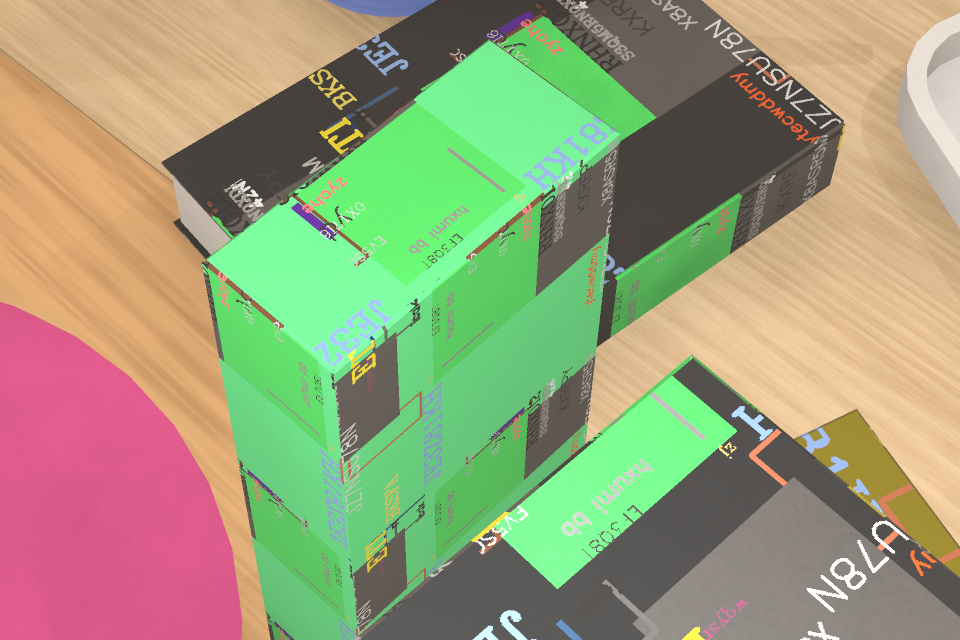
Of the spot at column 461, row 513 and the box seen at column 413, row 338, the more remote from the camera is the spot at column 461, row 513.
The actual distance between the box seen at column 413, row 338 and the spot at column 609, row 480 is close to 15.7 cm.
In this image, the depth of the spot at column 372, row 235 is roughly 38.9 cm.
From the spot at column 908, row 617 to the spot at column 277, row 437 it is 21.6 cm.
